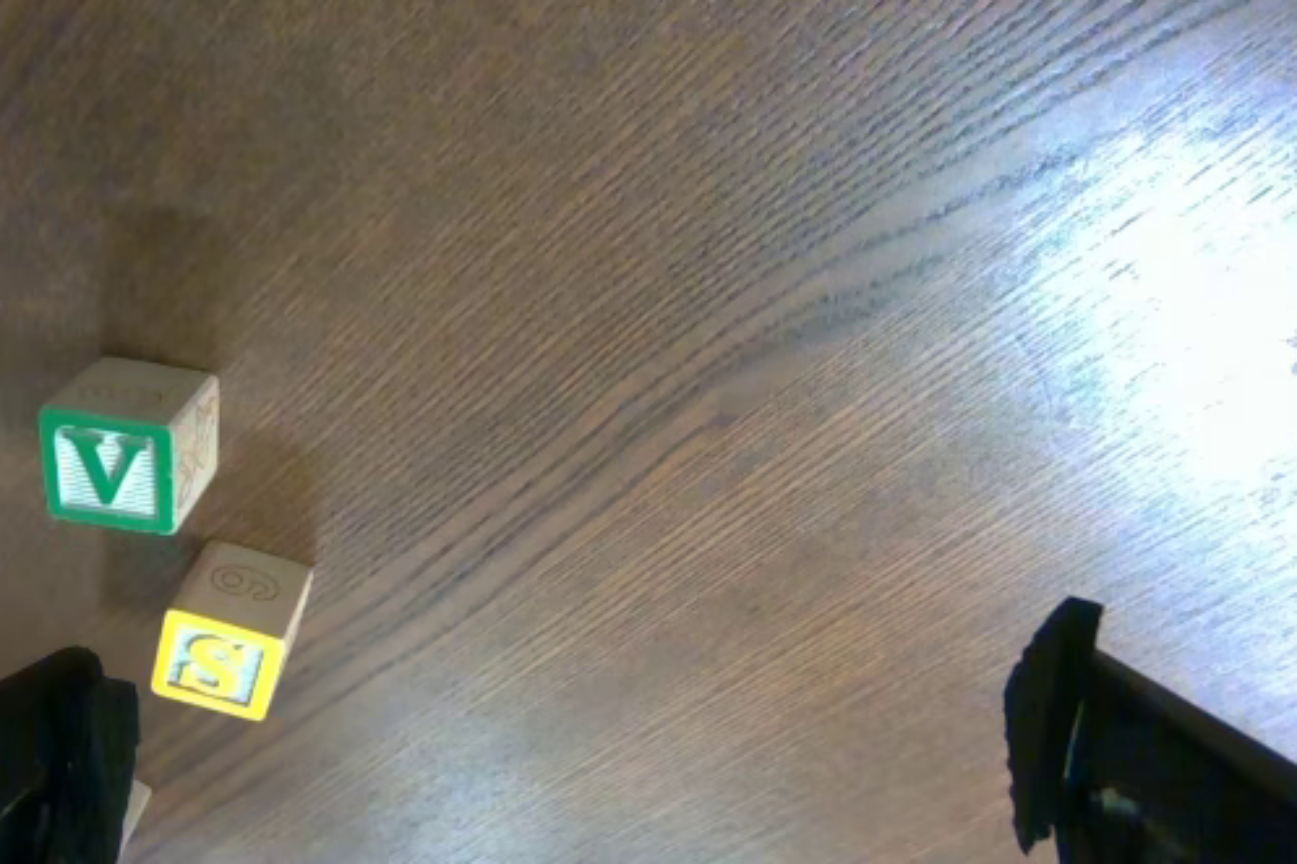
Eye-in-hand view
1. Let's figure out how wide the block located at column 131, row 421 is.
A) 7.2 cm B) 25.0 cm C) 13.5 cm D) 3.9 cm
D
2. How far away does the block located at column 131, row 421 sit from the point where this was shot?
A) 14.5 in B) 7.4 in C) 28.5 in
B
